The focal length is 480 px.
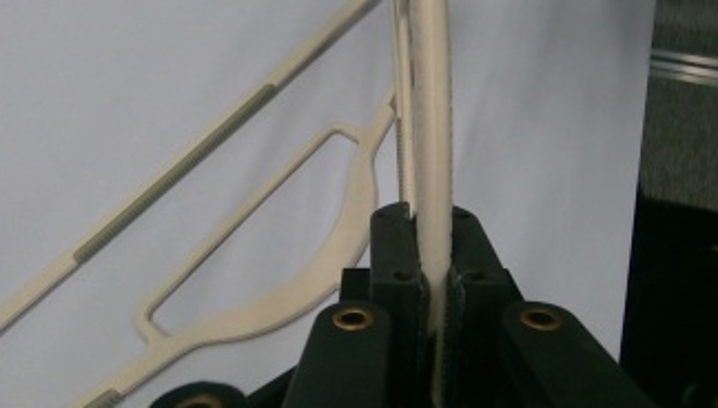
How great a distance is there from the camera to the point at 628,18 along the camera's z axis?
12.19 inches

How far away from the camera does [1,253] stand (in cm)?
25.8

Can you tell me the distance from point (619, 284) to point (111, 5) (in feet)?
1.307

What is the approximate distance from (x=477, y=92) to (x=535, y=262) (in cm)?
11.5

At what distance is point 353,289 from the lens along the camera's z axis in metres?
0.091

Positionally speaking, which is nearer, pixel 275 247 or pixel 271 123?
pixel 275 247

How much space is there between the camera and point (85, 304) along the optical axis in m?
0.236

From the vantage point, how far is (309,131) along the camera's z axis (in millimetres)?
284

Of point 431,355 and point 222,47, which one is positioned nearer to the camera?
point 431,355

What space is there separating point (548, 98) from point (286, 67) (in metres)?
0.162

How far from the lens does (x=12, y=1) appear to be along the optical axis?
39.1 centimetres

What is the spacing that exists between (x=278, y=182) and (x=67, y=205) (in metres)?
0.121

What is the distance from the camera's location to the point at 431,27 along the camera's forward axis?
0.081 m

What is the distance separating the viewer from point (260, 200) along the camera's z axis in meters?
0.259

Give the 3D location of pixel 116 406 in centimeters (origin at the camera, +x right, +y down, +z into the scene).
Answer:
(-10.6, 8.8, 20.8)

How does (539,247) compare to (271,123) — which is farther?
(271,123)

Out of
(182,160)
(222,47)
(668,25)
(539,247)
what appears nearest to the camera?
(539,247)

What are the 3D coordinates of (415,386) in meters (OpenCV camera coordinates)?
(0.010, 0.032, 0.082)

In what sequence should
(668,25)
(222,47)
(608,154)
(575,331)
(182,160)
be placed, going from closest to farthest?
(575,331) < (608,154) < (182,160) < (222,47) < (668,25)

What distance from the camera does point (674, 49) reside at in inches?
45.58

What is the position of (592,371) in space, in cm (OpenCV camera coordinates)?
(3.0, 2.2, 6.1)

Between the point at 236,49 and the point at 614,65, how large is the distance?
24.5 cm

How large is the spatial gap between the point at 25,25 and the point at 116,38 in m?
0.083
